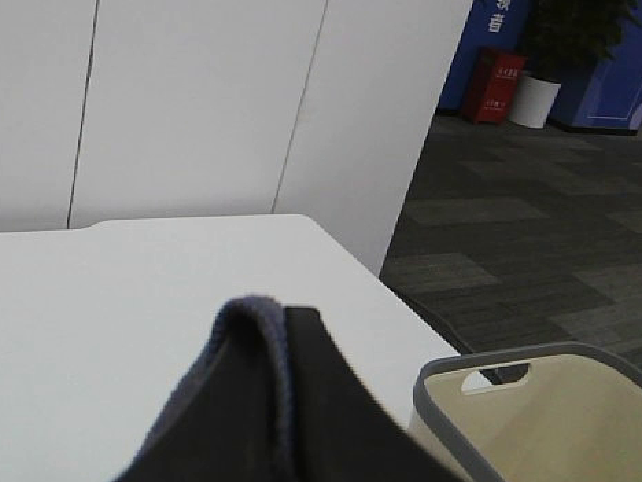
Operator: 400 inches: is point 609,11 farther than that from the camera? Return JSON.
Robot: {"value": false}
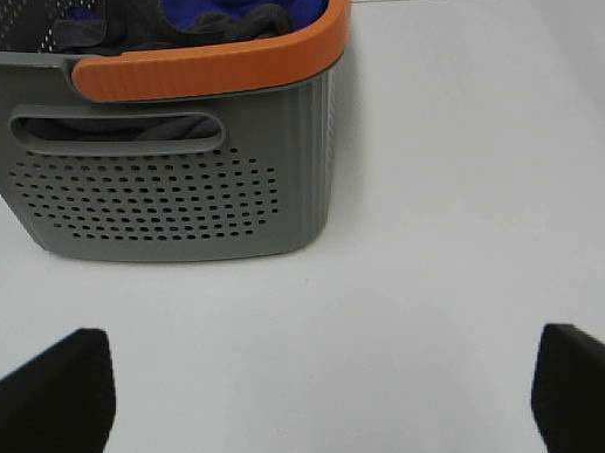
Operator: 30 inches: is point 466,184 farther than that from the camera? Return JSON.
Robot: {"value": false}
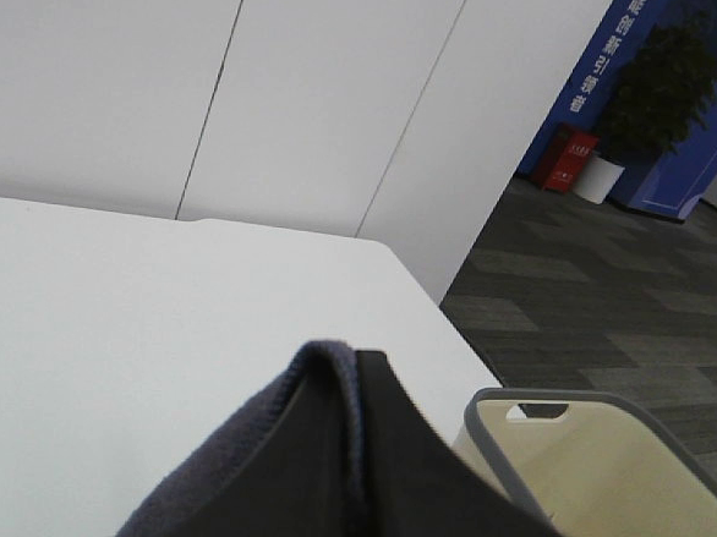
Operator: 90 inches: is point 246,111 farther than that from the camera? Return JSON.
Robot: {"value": false}
